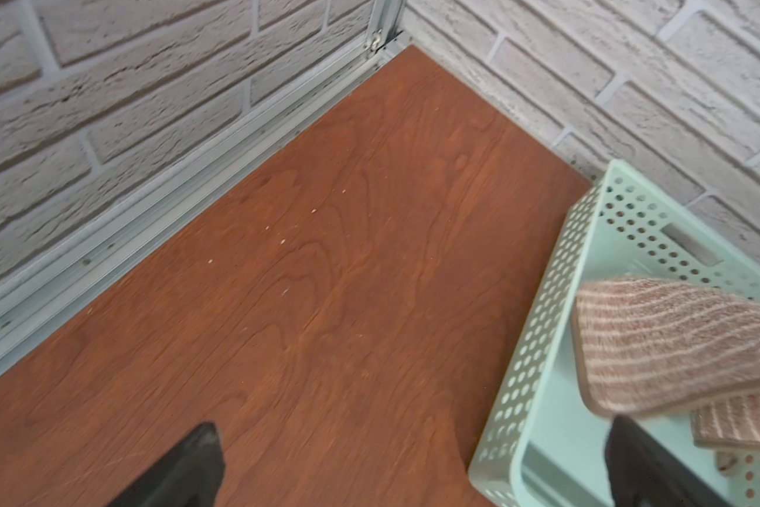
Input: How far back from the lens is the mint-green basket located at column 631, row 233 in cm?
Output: About 46.5cm
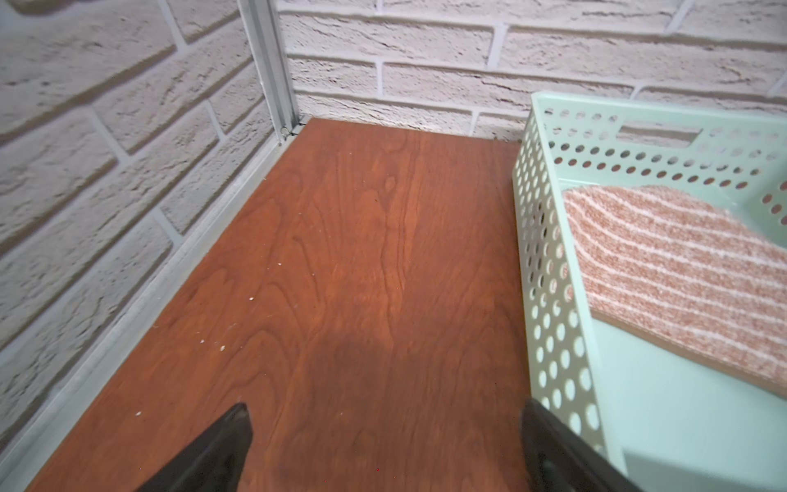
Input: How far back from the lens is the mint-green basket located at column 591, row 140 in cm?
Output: About 28.8cm
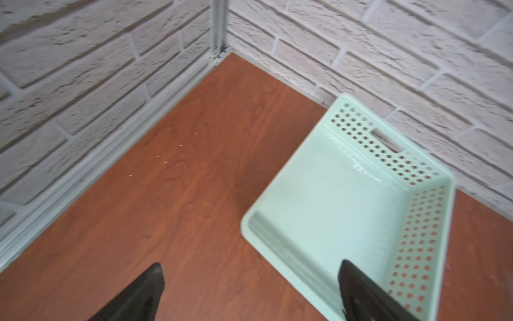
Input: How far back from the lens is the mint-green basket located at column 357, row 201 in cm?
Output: About 36.2cm
